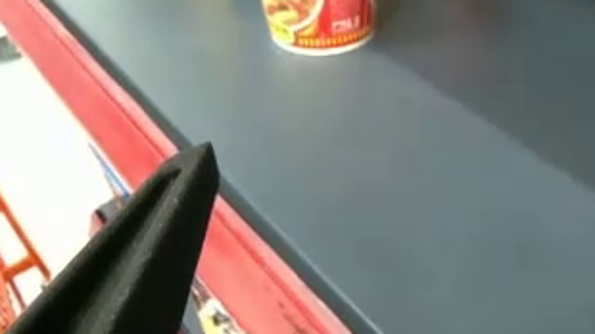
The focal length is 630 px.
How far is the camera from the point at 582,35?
0.397 metres

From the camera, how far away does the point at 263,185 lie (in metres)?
0.318

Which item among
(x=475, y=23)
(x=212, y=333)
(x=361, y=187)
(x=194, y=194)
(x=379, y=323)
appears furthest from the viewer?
(x=212, y=333)

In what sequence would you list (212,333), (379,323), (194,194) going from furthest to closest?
1. (212,333)
2. (379,323)
3. (194,194)

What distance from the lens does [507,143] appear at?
322mm

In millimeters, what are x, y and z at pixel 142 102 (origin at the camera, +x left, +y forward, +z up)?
(87, 395, 38)

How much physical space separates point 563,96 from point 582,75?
0.028 m

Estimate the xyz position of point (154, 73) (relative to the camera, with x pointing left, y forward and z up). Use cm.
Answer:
(8.3, 40.5, 5.6)

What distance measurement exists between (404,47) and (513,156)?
124 mm

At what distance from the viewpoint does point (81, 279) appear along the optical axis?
9.5 centimetres

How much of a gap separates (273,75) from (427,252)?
0.166 metres

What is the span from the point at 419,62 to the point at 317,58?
0.064 meters

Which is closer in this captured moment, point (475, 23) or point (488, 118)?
point (488, 118)

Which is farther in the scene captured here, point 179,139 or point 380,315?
point 179,139

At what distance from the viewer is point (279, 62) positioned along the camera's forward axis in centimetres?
40.3

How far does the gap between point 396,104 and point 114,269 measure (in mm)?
278

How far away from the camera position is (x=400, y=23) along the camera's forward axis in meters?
0.427

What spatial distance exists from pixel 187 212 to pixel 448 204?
203mm

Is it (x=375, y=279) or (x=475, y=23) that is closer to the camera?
(x=375, y=279)

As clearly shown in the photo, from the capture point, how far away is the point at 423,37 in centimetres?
41.2

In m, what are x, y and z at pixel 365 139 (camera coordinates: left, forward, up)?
(-0.038, 0.337, 0.015)

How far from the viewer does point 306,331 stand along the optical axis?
27.9cm

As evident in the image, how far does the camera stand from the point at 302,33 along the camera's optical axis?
40.6 centimetres
